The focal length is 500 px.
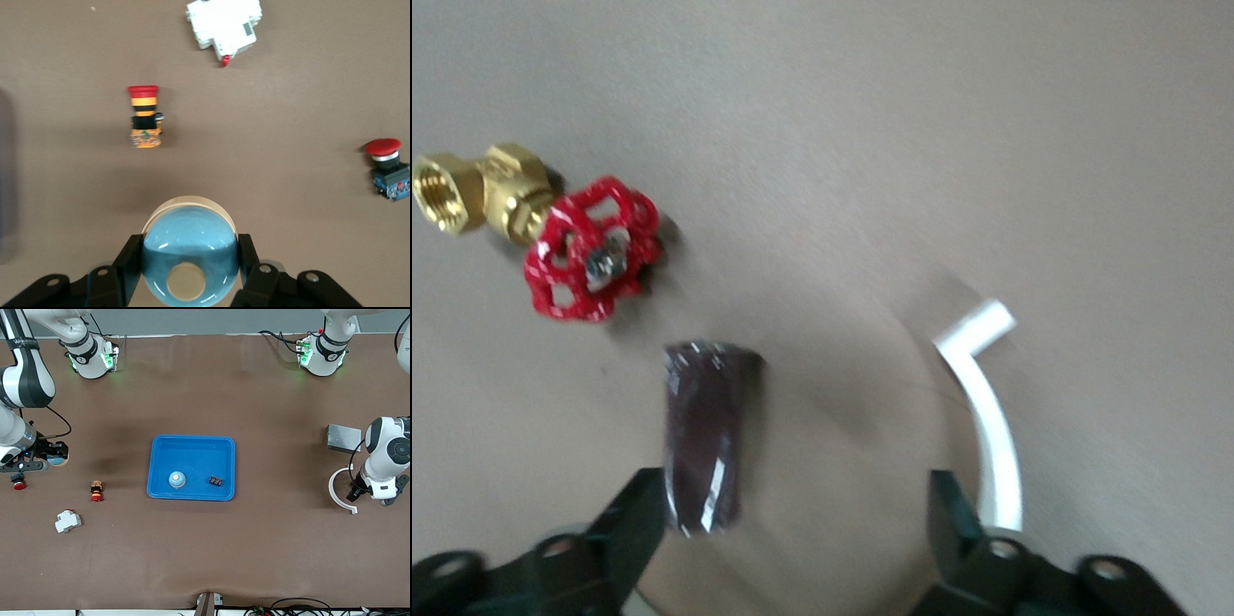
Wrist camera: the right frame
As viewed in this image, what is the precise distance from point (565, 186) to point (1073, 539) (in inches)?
9.22

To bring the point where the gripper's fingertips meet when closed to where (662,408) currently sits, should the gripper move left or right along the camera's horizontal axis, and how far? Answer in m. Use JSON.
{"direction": "left", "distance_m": 0.054}

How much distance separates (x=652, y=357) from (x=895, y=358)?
0.09 metres

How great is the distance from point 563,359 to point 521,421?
0.100 feet

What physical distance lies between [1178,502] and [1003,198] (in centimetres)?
12.7

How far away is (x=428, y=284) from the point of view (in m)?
0.20

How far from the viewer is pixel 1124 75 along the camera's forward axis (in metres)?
0.18

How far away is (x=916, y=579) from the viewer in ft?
0.61

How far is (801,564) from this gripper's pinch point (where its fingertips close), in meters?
0.04

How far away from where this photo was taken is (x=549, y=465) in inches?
7.72

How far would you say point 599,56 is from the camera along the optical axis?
19.1 cm

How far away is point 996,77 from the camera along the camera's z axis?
180 mm

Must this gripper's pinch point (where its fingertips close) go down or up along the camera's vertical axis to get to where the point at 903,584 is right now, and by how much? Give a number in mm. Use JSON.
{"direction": "down", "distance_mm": 40}

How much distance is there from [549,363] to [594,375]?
0.062ft

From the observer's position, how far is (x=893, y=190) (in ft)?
0.60

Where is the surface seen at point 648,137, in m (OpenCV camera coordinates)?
(-0.068, -0.067, 0.190)

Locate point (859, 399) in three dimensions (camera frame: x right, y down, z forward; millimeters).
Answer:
(12, 32, 187)

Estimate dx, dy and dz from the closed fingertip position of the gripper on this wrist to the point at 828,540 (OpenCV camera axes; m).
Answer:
(0.011, 0.024, 0.024)

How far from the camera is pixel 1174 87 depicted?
17.6 cm

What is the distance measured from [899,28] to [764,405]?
14.9 centimetres

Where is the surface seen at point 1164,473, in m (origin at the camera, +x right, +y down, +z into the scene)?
(0.123, 0.058, 0.179)

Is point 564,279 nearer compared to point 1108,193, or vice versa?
point 564,279

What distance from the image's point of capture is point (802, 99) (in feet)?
0.61

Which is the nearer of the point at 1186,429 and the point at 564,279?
the point at 564,279
